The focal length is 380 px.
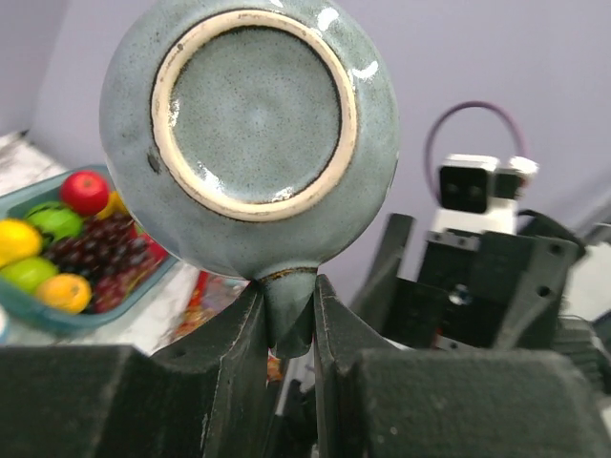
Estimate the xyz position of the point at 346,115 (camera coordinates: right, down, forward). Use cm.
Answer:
(1.1, -3.3, 10.6)

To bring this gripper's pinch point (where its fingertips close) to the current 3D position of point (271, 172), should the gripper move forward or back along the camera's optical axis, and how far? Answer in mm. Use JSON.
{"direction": "back", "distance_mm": 43}

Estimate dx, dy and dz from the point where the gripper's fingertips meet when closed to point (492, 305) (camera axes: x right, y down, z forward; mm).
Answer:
(138, 33, 117)

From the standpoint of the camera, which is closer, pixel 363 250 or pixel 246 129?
pixel 246 129

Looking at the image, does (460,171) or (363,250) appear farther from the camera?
(363,250)

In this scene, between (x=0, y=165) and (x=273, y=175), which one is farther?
(x=0, y=165)

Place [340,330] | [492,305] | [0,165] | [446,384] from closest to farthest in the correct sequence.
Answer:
[446,384] → [340,330] → [492,305] → [0,165]

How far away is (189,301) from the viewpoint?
2.342 ft

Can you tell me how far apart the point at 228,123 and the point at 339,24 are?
0.044m

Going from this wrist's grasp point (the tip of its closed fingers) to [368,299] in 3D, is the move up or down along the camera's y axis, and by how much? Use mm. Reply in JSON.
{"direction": "down", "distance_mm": 26}

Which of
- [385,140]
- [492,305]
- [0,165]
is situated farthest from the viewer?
[0,165]

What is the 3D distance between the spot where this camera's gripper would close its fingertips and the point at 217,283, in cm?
64.8

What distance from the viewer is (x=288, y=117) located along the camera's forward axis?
10.5 cm

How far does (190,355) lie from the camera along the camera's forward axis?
0.071 metres

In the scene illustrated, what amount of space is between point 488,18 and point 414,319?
1.780ft

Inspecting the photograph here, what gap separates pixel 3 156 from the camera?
28.29 inches

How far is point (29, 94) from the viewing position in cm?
75.5

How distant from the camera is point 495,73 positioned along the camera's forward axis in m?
0.619

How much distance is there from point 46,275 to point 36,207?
140 mm

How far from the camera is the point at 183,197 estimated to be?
10.5 cm

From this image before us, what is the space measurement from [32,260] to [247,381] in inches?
23.36

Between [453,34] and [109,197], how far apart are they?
0.656 metres

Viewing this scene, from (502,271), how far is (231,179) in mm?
227

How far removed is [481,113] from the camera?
0.654 meters

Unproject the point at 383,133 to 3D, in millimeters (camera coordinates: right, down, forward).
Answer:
(23, -31, 114)

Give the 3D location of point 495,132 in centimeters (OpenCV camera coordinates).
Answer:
(33.6, -18.2, 66.4)

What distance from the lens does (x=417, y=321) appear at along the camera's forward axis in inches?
11.26
